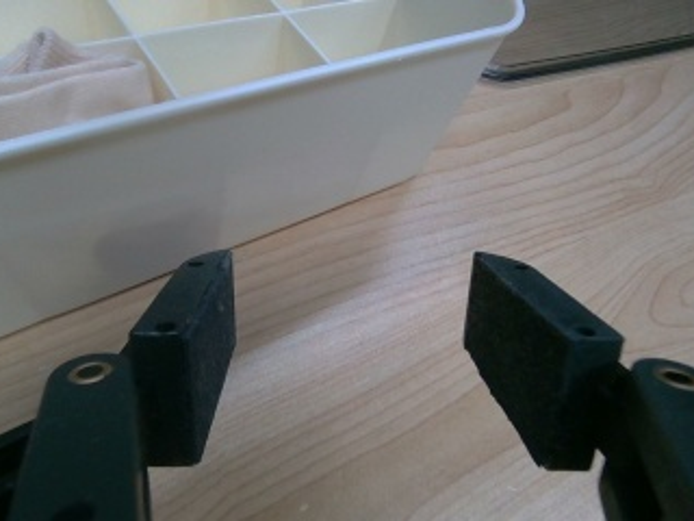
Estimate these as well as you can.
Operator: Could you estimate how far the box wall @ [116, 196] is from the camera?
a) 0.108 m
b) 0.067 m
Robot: a)
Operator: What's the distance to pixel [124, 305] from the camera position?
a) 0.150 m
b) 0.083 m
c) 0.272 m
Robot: a)
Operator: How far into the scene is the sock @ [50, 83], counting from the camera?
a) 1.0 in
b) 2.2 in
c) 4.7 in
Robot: c)
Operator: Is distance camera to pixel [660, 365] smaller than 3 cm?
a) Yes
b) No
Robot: b)
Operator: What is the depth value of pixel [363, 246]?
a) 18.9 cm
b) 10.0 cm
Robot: a)
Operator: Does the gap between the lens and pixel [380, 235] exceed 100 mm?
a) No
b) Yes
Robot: b)
